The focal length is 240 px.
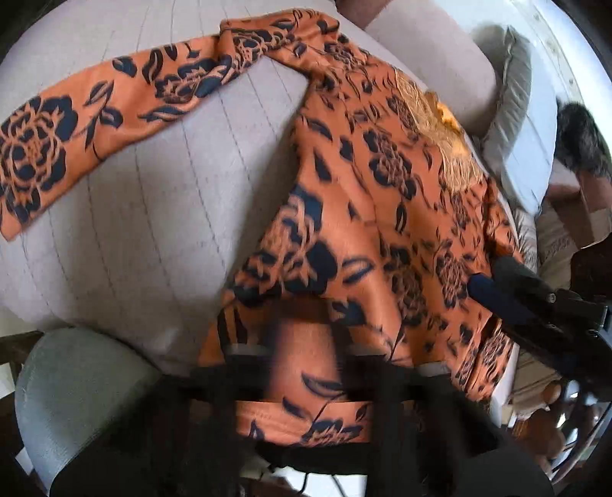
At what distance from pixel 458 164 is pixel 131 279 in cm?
48.1

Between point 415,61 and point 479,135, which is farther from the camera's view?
point 479,135

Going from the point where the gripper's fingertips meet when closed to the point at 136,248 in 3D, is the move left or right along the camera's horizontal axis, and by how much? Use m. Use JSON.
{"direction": "left", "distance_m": 0.111}

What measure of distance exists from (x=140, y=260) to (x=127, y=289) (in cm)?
2.2

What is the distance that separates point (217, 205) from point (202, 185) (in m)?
0.020

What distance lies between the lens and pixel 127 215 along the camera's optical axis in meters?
0.127

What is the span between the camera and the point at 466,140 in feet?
1.586

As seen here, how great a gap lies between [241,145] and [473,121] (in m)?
0.695

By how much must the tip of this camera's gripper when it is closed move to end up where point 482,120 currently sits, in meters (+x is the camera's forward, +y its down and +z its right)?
(0.338, -0.419, 0.525)

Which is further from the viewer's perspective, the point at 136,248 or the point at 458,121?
the point at 458,121

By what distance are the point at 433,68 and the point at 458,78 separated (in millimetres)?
77

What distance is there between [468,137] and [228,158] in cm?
68.3

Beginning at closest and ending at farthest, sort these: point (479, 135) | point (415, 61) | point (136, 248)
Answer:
point (136, 248) → point (415, 61) → point (479, 135)

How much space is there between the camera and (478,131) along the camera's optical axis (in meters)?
0.503

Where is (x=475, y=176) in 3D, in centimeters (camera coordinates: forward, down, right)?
(37.9, -15.3, 35.4)

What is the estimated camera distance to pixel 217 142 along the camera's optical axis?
170mm

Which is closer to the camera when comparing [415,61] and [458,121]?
[415,61]

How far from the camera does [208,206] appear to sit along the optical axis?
0.159 m

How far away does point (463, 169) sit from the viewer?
0.352m

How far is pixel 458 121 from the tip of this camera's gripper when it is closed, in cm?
72.1

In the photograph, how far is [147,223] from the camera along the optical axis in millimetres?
135

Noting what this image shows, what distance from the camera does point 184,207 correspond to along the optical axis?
5.95 inches

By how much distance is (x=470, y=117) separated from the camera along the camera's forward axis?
48.3cm

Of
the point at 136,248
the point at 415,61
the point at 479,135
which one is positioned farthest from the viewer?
the point at 479,135

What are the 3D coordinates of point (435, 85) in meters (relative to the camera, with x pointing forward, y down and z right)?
(0.453, -0.450, 0.358)

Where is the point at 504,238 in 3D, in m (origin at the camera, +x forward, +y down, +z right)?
(0.340, -0.023, 0.391)
